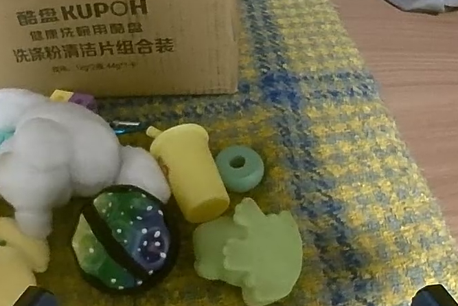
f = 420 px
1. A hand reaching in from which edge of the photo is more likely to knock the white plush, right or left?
left
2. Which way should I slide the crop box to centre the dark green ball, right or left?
left
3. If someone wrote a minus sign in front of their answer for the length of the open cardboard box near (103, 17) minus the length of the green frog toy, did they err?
yes
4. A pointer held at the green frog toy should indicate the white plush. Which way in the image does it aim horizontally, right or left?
left
